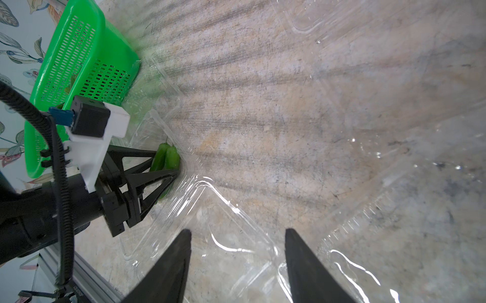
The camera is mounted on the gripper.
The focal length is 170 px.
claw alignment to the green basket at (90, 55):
10 inches to the left and 3 inches up
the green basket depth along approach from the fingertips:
10 inches
